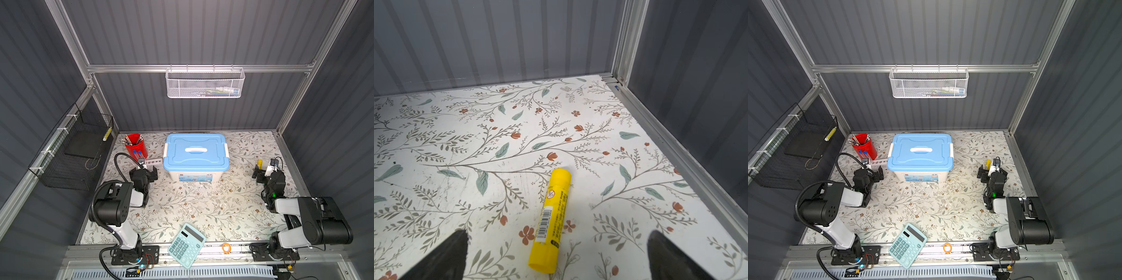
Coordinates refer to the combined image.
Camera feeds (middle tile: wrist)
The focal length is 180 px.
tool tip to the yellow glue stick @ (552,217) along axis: 65 millimetres
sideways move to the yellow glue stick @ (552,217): left 3 millimetres
